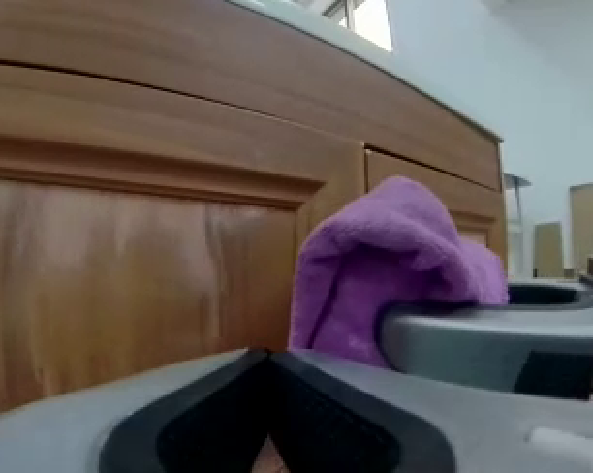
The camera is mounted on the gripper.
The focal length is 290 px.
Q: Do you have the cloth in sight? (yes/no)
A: yes
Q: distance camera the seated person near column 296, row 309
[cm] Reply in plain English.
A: I can't tell, because I don't see any seated person.
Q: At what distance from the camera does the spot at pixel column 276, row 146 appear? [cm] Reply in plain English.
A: Seen from the camera, the spot at pixel column 276, row 146 lies at a depth of 15.9 cm.
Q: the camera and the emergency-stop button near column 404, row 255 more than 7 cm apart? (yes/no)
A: I'd need a view that shows the emergency-stop button, and this one doesn't.
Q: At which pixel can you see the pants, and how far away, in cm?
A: I don't see any pants in this image.
